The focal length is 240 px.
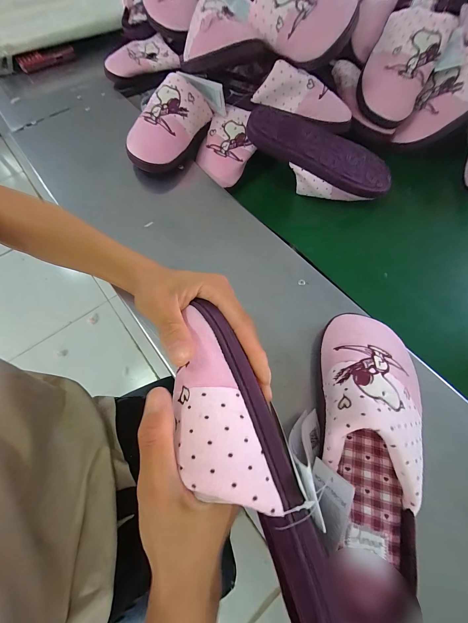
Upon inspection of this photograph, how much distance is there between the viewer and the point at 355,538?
7.68 inches

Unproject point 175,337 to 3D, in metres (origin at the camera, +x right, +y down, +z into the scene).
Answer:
(-0.042, 0.018, 0.173)

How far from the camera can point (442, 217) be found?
0.448m

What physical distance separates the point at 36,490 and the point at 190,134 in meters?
0.568

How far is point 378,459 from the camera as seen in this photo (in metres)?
0.222

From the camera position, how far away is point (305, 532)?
14.8cm

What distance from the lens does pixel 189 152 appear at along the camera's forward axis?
0.447 meters

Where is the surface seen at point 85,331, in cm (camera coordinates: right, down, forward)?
(-65.1, 8.7, 106.2)

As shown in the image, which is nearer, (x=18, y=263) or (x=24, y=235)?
(x=24, y=235)

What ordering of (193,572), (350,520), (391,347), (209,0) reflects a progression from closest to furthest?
(193,572) → (350,520) → (391,347) → (209,0)

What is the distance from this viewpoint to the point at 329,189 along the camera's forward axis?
40.3cm

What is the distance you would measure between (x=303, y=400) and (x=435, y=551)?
0.574 feet

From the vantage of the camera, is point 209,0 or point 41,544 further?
point 209,0

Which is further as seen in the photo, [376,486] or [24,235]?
[24,235]

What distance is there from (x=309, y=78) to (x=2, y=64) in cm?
69.1

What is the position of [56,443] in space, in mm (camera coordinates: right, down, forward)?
(-238, 178, 325)

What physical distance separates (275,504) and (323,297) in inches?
9.55

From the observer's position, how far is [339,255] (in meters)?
0.489

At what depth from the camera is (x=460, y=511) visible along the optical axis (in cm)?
23.6

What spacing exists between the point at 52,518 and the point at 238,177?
0.552 meters

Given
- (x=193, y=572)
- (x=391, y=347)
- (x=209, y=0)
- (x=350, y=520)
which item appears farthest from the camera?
(x=209, y=0)

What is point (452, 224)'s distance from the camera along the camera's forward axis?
1.457 feet

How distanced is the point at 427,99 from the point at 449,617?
2.239ft
